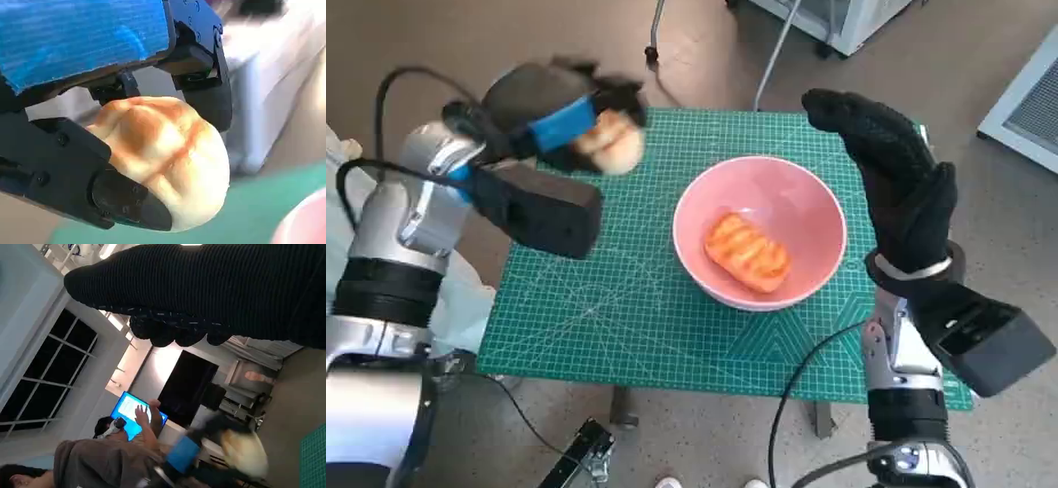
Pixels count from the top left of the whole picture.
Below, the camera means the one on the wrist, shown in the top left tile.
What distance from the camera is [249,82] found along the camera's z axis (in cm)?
115.4

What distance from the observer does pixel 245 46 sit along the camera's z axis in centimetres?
113.2

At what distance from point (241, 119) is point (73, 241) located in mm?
982

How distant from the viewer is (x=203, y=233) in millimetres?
358

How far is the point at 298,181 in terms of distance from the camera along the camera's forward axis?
0.42 meters

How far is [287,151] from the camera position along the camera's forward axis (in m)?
1.43

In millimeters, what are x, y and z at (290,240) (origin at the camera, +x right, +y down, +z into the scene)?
(100, 94, 220)

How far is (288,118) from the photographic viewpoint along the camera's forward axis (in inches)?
68.40

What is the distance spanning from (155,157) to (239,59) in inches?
41.71

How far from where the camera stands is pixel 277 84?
150.6 centimetres

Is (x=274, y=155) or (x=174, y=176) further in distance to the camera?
(x=274, y=155)

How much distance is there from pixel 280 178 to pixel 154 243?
0.707 feet

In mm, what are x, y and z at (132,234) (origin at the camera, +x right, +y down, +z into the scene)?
(-41, 150, 382)

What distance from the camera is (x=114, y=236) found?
385mm

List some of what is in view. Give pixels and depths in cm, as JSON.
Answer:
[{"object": "roll", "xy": [165, 154], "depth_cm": 13.2}]

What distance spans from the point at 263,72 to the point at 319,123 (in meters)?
0.60
